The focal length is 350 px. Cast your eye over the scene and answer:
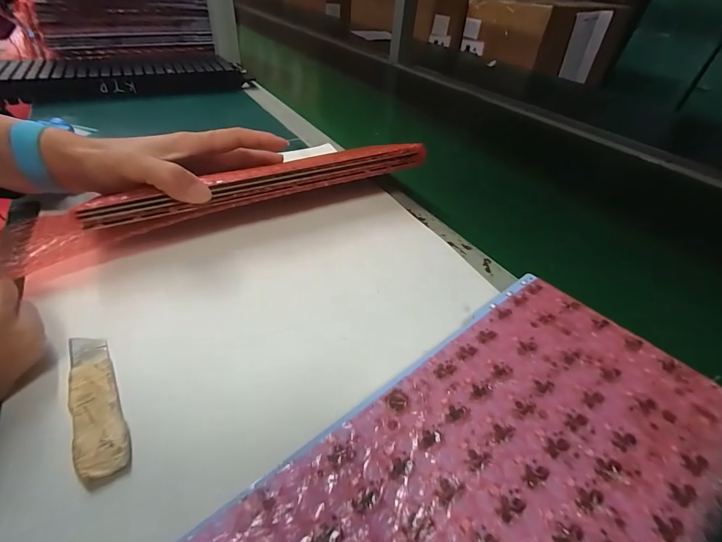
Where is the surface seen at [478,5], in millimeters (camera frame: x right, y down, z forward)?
(442, -996, 1304)

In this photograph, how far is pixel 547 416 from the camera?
167mm

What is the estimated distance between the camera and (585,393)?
0.177 meters

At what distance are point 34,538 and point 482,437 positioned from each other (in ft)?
0.615

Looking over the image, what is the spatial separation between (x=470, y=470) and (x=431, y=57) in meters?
1.326

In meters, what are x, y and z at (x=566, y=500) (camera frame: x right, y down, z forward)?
(0.083, 0.092, 0.139)

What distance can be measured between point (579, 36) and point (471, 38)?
38.9 cm

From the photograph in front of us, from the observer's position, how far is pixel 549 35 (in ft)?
4.128

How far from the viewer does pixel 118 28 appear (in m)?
0.637

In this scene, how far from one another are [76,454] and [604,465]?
0.763 feet

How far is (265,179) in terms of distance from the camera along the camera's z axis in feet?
0.913

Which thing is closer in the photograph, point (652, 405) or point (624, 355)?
point (652, 405)

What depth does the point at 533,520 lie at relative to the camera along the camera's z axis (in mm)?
134

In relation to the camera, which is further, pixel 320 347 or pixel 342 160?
pixel 342 160

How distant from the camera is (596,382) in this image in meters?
0.182

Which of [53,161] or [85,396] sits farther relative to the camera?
[53,161]

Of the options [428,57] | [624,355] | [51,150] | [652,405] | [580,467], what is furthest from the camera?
[428,57]

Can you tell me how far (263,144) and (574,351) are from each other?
28.1 centimetres

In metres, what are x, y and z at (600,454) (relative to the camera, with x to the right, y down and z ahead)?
(0.107, 0.082, 0.155)

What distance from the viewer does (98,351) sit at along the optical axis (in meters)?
0.196

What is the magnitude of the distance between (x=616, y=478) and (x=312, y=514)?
0.413 feet

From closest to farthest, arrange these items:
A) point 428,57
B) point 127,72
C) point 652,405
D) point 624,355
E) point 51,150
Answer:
point 652,405 < point 624,355 < point 51,150 < point 127,72 < point 428,57

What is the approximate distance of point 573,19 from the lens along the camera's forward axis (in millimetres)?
1243
